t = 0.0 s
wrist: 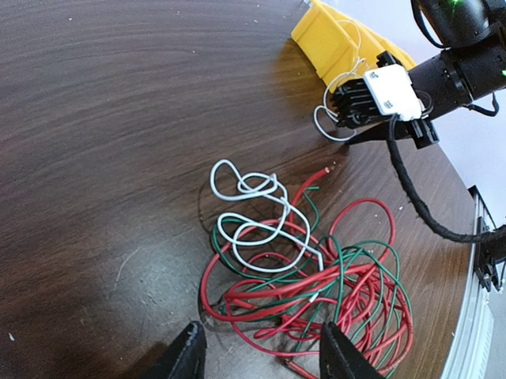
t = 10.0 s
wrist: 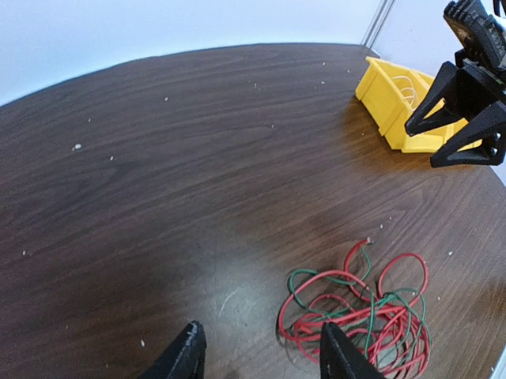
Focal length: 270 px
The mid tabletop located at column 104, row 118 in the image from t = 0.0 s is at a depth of 6.7 in.
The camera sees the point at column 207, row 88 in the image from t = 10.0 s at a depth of 14.6 in.
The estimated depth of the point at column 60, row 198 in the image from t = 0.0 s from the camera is 5.2 in.
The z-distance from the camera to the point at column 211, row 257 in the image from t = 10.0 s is 9.3 in.
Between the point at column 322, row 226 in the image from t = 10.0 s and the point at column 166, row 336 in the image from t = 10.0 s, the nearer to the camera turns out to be the point at column 166, row 336 in the image from t = 10.0 s.
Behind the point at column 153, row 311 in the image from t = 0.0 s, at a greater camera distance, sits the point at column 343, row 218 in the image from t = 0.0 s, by 4.2 in.
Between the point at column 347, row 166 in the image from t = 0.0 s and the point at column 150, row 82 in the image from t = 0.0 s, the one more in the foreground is the point at column 150, row 82 in the image from t = 0.0 s.
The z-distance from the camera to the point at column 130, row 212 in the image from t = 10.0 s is 9.5 in.
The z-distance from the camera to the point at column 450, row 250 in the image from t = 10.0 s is 11.8 in.
